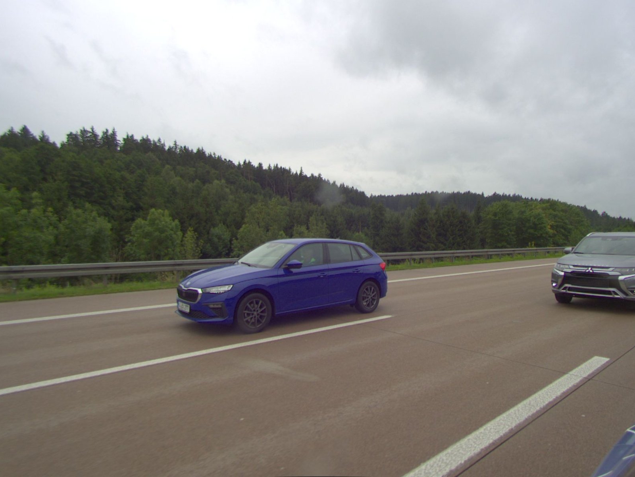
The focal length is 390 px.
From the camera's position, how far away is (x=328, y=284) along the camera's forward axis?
7195mm

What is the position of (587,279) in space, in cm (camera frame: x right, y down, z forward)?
(582, 85, 842)

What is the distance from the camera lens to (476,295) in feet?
33.4

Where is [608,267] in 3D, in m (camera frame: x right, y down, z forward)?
(6.07, 0.58, 8.13)

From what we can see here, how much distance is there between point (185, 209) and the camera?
1883 inches

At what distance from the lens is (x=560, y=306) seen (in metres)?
8.33

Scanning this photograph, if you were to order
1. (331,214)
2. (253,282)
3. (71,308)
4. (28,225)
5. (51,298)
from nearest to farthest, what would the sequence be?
(253,282), (71,308), (51,298), (28,225), (331,214)

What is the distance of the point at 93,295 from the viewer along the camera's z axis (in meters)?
9.90

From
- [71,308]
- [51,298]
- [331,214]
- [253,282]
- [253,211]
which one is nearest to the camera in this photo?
[253,282]

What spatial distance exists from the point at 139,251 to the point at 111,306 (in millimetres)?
29412

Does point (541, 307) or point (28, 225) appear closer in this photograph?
point (541, 307)

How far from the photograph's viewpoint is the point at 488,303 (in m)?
8.85

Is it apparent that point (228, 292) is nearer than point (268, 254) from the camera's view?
Yes

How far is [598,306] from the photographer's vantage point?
8313 millimetres

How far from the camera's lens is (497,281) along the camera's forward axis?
13.1m

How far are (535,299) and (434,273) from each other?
6.42m

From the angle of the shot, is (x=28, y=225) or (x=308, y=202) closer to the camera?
(x=28, y=225)

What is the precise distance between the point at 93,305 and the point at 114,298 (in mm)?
1092

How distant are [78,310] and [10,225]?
2523cm

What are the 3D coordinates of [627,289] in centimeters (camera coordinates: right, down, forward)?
(620, 98, 781)

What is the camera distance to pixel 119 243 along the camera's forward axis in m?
47.5

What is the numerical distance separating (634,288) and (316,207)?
5902cm

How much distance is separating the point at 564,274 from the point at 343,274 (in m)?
5.20
